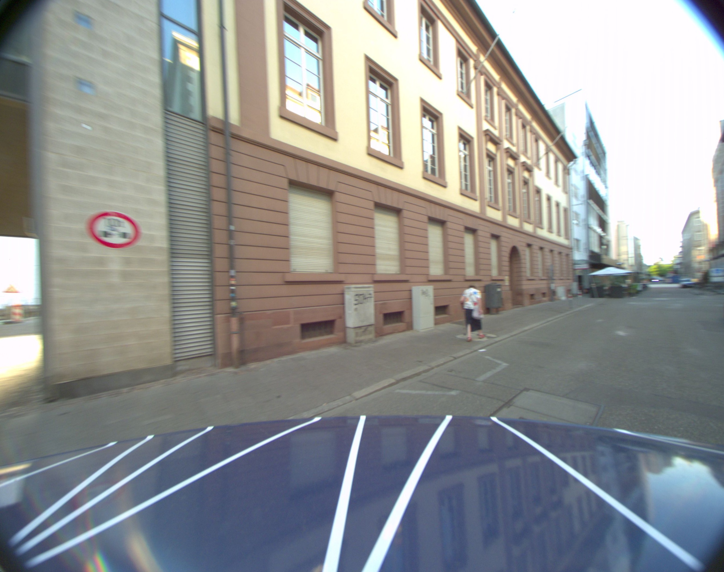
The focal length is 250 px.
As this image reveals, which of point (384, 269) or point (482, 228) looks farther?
point (482, 228)

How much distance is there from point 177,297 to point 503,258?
47.4 feet

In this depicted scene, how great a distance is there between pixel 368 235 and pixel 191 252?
14.9 ft

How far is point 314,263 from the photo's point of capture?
21.1 feet

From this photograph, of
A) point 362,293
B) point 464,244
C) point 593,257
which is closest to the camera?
point 362,293

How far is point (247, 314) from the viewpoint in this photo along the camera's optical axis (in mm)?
5104

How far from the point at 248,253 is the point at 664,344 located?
33.8 feet

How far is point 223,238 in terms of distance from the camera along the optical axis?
4752mm

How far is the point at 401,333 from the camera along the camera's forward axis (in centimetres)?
816

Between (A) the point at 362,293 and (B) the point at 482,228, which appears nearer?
(A) the point at 362,293

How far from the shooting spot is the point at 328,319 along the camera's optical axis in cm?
632

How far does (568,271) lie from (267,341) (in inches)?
1140

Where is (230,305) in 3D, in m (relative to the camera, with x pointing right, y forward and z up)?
(-2.49, 4.78, -0.32)

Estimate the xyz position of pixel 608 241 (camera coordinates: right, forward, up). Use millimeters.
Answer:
(40062, 41574, 7673)

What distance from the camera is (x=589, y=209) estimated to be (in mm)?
30988

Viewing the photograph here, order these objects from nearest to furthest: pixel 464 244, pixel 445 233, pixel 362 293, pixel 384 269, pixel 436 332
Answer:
pixel 362 293, pixel 384 269, pixel 436 332, pixel 445 233, pixel 464 244

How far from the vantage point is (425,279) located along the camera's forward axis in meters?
9.13

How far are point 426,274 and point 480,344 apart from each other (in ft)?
10.2

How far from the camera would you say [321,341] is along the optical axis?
637 cm

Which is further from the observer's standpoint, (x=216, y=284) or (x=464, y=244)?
(x=464, y=244)

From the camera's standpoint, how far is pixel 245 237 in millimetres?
5133

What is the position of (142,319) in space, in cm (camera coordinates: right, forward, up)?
(-358, 411, -49)

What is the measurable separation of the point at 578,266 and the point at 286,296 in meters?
29.9
